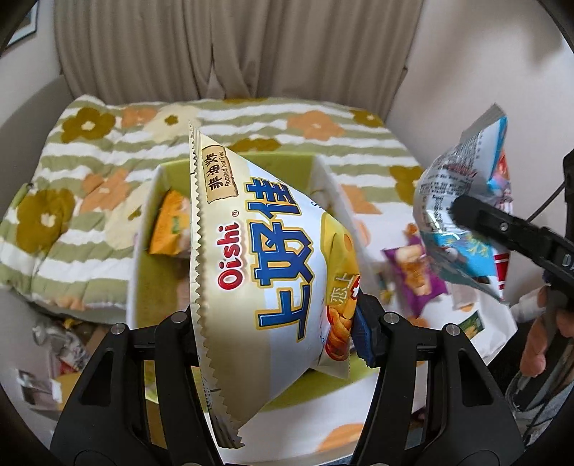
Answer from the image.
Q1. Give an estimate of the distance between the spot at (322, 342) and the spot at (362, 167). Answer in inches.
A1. It comes to 34.5 inches.

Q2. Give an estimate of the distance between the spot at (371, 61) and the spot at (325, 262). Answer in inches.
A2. It comes to 60.2 inches.

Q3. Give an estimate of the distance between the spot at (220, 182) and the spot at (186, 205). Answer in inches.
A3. It comes to 9.1 inches.

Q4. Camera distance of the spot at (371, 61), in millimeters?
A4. Estimated at 1067 millimeters.

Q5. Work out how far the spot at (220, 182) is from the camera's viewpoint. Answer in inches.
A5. Around 3.0 inches.

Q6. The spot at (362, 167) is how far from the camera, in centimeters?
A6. 85.8 centimeters from the camera.

